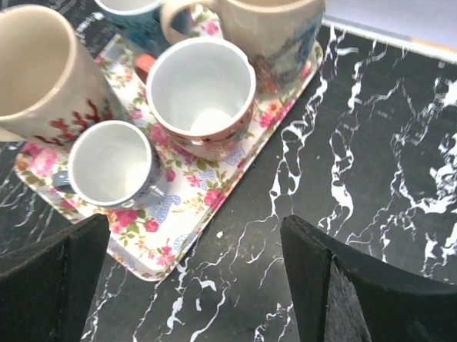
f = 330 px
(1) Compared with the beige cup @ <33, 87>, is the floral tray @ <155, 232> down or up in the picture?
Solution: down
(2) Taking the floral tray @ <155, 232> as the reference point, is the beige cup to the right or to the left in the picture?
Solution: left
(3) Would the fingertips overshoot the level of the beige cup were the gripper moved 20 cm forward along its axis? (yes/no)
Solution: yes
(4) Moving forward 15 cm, would the gripper's fingertips go farther than the floral tray @ <155, 232>? (yes/no)
Solution: yes
